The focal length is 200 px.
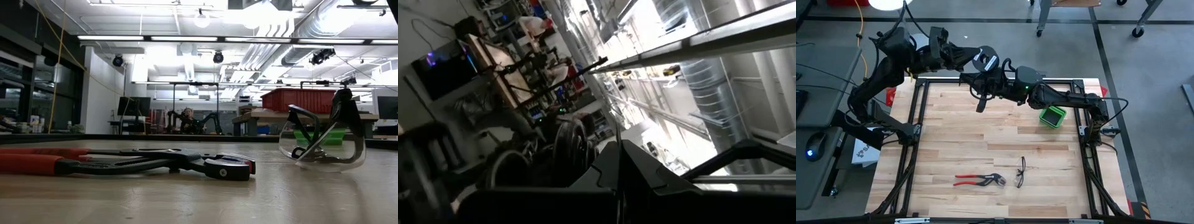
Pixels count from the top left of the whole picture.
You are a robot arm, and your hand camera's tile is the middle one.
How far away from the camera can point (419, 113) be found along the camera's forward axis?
1.871m

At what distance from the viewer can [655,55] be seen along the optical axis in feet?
7.734

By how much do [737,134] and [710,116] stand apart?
14.26 inches

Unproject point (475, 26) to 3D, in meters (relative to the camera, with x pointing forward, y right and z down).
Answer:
(3.044, -1.876, -1.322)

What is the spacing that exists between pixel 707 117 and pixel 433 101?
3.137 m

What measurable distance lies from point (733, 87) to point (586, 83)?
135.59 inches

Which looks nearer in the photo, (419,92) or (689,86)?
(419,92)

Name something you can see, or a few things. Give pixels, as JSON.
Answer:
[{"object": "fine dark strand", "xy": [616, 136]}]

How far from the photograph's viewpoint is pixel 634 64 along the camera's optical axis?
3.209 meters

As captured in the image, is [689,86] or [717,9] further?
[689,86]

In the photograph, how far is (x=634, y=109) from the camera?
5163mm

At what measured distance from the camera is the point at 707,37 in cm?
143.0

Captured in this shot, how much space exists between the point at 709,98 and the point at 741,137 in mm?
609

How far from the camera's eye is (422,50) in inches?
89.70

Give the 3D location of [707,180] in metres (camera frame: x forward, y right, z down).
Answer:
(0.631, 0.345, 0.212)

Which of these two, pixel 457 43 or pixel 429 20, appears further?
pixel 429 20

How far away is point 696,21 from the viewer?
2.117 m

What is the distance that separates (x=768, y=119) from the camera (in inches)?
85.11
